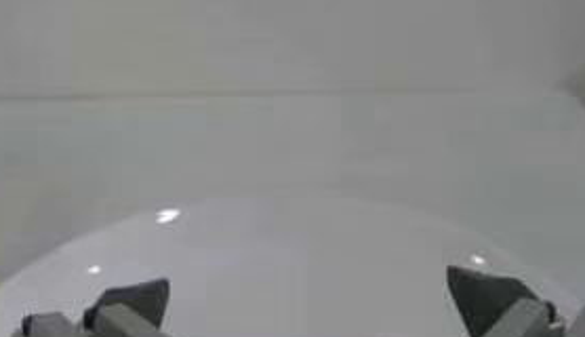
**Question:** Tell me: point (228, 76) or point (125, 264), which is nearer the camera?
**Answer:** Point (125, 264)

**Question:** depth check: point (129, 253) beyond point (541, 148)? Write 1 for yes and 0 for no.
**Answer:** 0

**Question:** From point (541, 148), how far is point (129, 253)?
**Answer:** 33 centimeters

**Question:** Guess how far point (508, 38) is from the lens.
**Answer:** 61 centimeters

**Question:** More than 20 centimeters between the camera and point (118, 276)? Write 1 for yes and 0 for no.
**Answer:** 1

